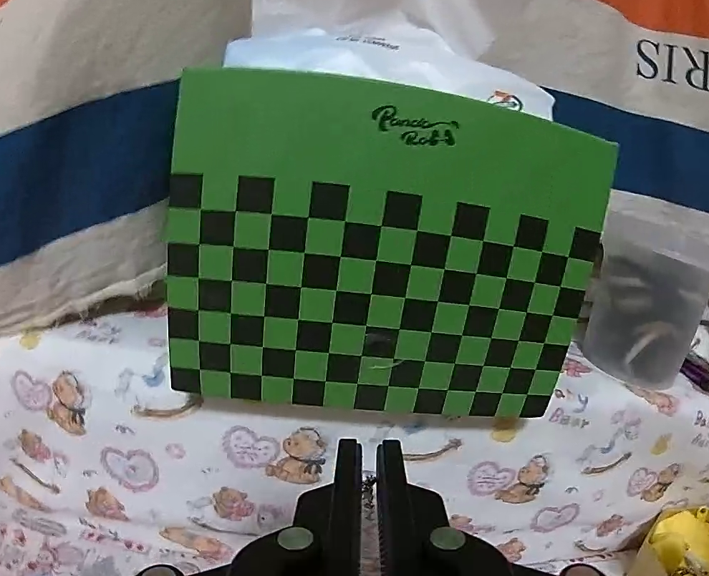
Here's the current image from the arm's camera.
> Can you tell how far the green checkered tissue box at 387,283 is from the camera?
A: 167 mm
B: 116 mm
A: 167 mm
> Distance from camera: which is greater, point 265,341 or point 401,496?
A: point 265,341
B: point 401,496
A: point 265,341
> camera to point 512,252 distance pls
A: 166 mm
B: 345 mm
A: 166 mm
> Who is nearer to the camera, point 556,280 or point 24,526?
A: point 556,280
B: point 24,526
A: point 556,280
